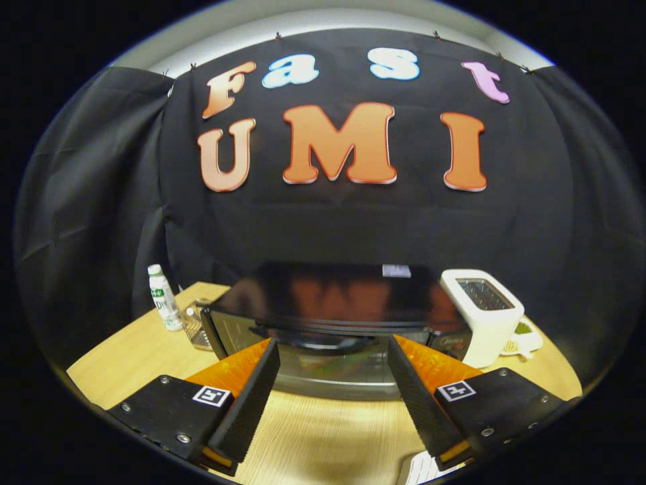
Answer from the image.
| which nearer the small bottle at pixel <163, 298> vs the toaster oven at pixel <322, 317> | The toaster oven. |
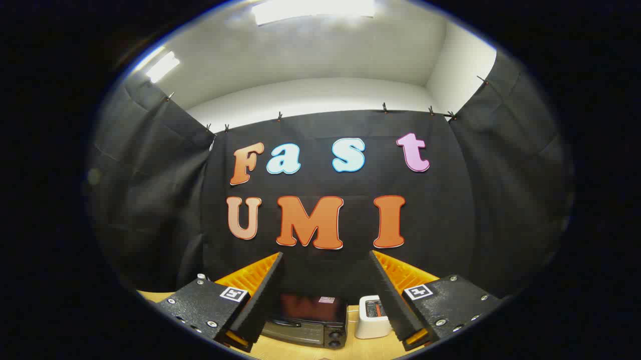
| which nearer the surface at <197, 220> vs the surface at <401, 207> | The surface at <401, 207>. |
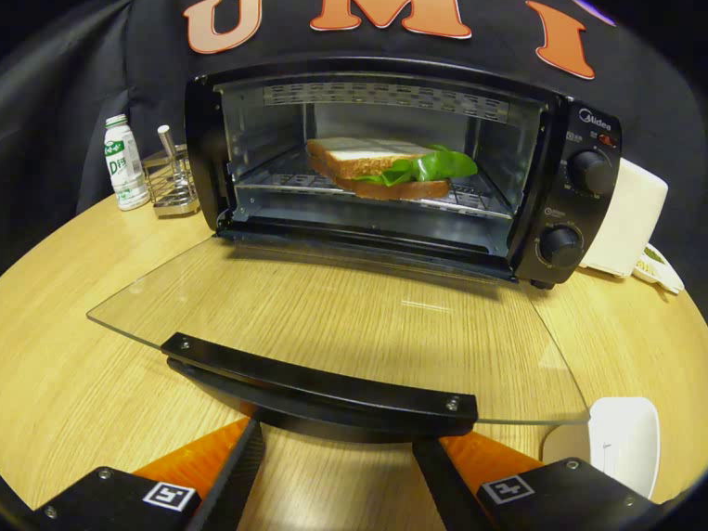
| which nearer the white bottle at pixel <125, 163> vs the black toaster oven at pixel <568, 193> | The black toaster oven. |
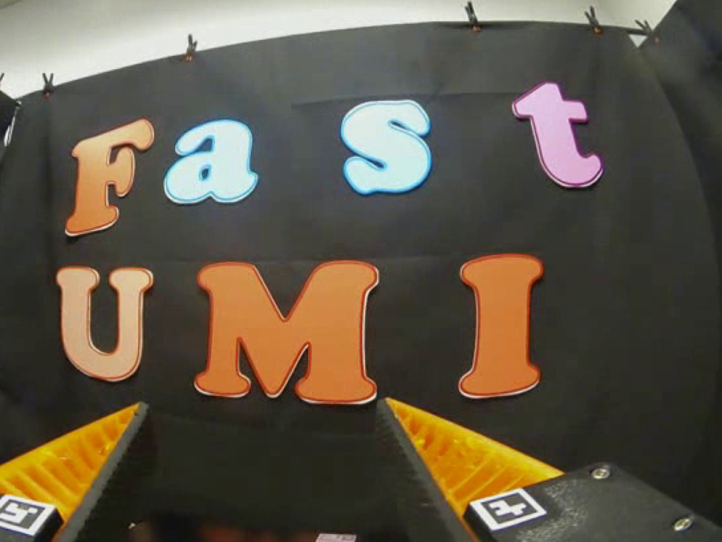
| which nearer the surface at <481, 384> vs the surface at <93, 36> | The surface at <481, 384>. |
